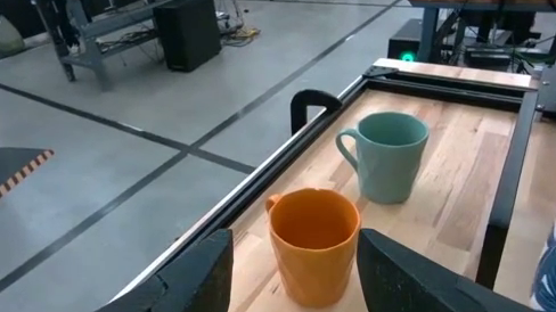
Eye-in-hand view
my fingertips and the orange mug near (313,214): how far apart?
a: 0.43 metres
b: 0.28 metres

b

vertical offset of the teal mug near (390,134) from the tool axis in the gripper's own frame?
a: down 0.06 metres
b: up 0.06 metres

a

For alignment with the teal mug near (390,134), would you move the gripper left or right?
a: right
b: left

a

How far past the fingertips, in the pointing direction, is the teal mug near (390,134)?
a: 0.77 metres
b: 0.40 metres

b

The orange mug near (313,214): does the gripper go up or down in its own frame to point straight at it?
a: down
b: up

a

